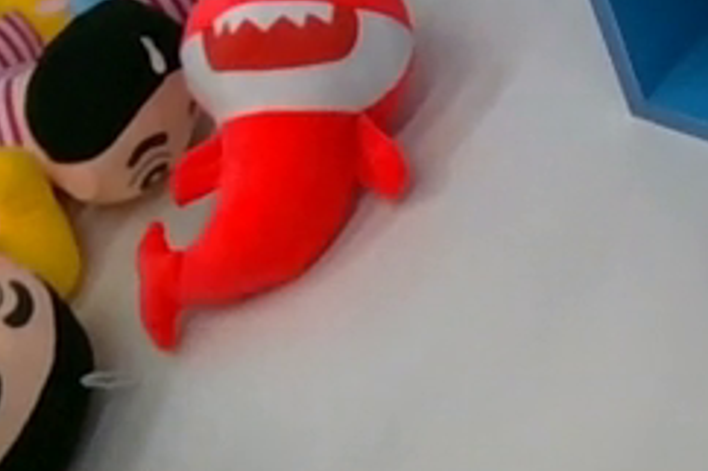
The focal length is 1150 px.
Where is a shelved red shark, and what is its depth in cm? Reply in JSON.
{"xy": [296, 45], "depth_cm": 55.2}
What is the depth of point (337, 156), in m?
0.566
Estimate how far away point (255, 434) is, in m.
0.531
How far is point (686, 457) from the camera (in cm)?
43.7
